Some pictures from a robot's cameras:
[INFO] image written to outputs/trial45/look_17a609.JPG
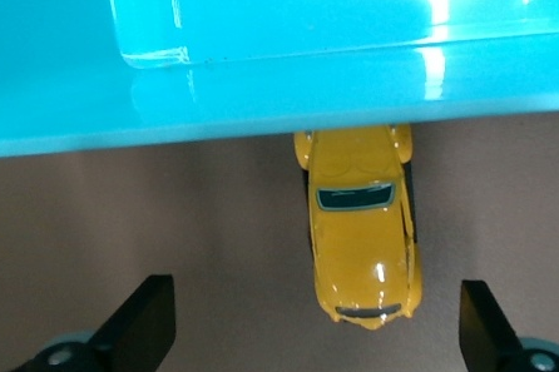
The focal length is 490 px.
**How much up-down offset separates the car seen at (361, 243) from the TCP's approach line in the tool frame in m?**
up by 0.012

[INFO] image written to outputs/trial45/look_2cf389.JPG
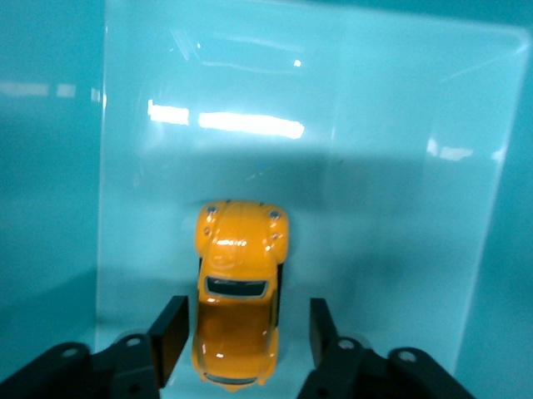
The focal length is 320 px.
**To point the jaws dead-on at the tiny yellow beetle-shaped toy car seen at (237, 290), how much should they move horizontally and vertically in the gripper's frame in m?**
left by 0.005, then up by 0.020

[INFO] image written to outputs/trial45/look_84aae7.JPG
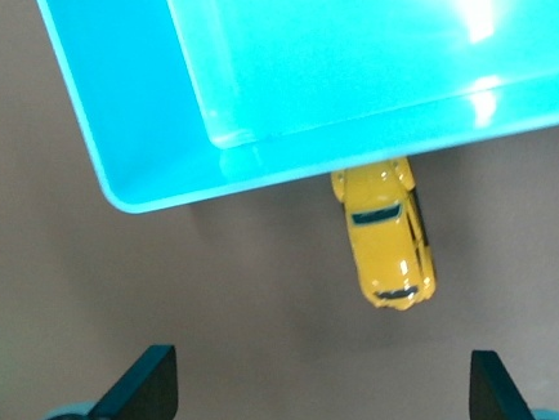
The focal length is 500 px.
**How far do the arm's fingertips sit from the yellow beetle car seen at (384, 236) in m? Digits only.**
0.129

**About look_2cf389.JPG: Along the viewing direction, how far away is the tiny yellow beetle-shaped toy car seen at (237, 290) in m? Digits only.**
0.157

